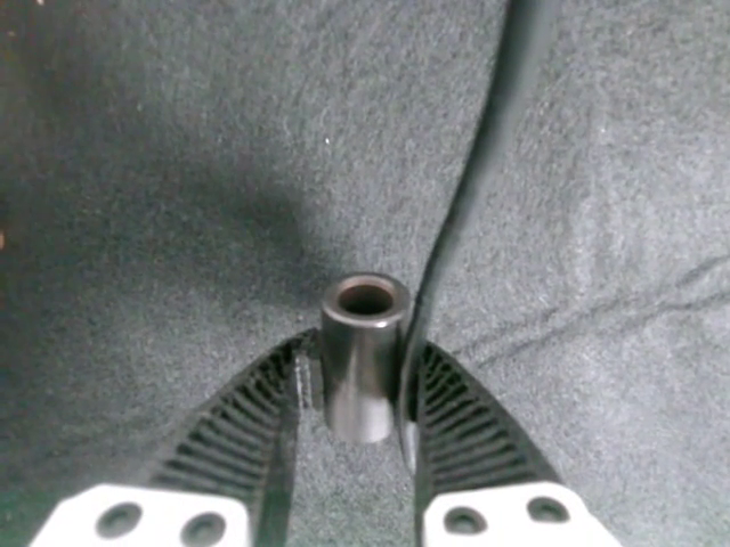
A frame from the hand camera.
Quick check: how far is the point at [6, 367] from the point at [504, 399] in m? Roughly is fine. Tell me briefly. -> Around 0.15 meters, point to point.
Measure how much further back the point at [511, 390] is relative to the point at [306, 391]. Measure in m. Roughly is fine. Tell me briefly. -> Around 0.04 meters deeper.
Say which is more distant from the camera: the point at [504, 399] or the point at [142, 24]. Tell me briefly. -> The point at [504, 399] is further.
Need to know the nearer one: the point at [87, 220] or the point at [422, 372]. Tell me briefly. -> It's the point at [422, 372].
